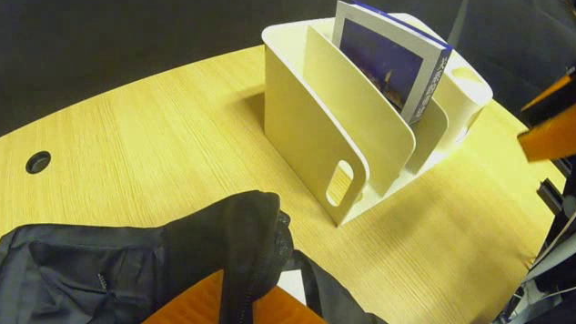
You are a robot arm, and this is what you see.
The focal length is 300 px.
1. Estimate the depth separation of the surface at (0,167) relative to the black schoolbag at (75,284). Report lengths in centimeters. Number only.
12.0
2. What's the z-distance of the bookshelf at (298,129) from the camera in centimeters? Number only.
38.5
3. Check which of the surface at (235,298) and the surface at (375,90) is farther from the camera.
surface at (375,90)
4. Compute the depth of the surface at (165,80) in camera coordinates. Report lengths in centimeters. Number only.
55.3
5. Could you estimate how far the surface at (294,119) is from the camera in centimeters? Number only.
38.5
